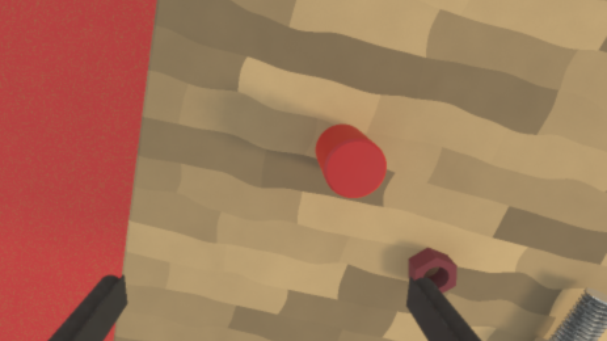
For a straight-on approach to the cylinder located at (350, 161), shift the end effector 39 mm right and 19 mm up.
Along the tool axis, the cylinder located at (350, 161) sits beyond the tool tip by 80 mm.
Taken left-right from the claw, the nut located at (434, 260) is located 103 mm right.
Aligning the claw with the bolt located at (573, 333) in the end effector's frame takes 198 mm right and 101 mm down.
The distance from the camera to the nut located at (434, 260) is 218 mm.
Aligning the TCP with the spot at pixel (371, 247) requires a shift to the right.
The estimated depth of the bolt located at (573, 333) from the camera is 228 mm.
